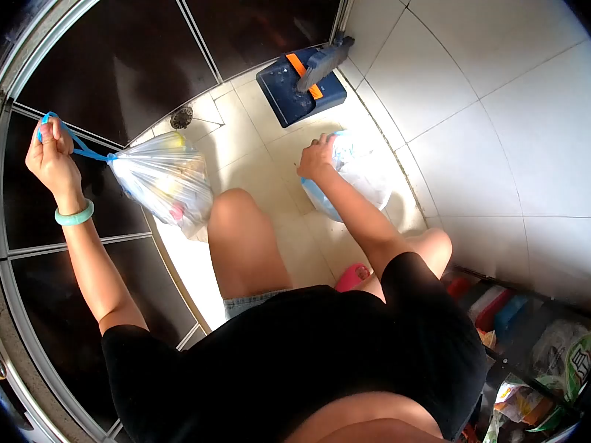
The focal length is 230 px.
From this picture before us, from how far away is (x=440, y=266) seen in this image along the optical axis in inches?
19.09

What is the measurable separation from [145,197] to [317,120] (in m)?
0.671

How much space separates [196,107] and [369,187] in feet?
2.485

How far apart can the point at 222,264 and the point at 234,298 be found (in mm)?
85

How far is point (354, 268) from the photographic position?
79.7 centimetres

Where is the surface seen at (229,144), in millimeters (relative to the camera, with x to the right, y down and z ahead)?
(-253, -295, 804)

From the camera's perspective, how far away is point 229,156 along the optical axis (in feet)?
2.647

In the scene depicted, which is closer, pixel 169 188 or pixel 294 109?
pixel 169 188

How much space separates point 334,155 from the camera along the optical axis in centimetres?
66.4

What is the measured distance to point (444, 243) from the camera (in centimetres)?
47.4

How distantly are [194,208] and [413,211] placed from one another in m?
0.802

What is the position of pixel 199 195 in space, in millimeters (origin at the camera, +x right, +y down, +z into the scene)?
(-245, -67, 538)

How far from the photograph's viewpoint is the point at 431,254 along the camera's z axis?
480mm

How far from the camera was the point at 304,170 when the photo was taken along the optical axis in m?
0.528

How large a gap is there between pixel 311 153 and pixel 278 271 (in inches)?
11.60

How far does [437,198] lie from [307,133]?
1.795 ft

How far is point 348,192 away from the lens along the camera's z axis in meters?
0.447

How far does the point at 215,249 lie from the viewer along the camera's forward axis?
18.78 inches

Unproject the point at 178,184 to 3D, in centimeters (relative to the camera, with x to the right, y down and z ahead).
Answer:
(-25.7, -8.0, 44.8)
